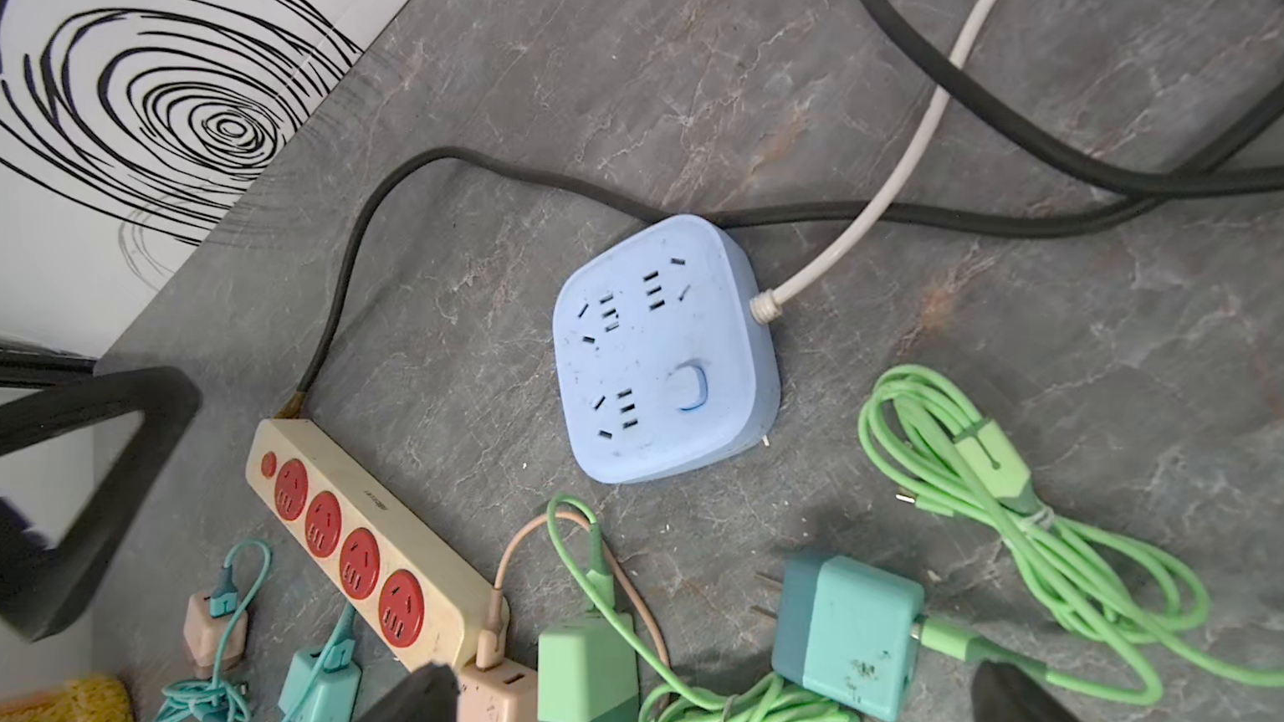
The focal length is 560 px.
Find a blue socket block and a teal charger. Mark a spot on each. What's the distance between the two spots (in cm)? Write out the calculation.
Blue socket block: pixel (668, 351), depth ~ 23.5 cm
Teal charger: pixel (852, 647), depth ~ 19.1 cm
Offset across the image ~ 11.6 cm
Depth offset = 23.5 - 19.1 = 4.4 cm
Straight-line distance = sqrt(offset across the image**2 + depth offset**2) = sqrt(11.6**2 + 4.4**2) = 12.4 cm
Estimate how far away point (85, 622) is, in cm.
58.7
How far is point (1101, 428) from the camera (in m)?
0.19
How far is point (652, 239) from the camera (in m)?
0.25
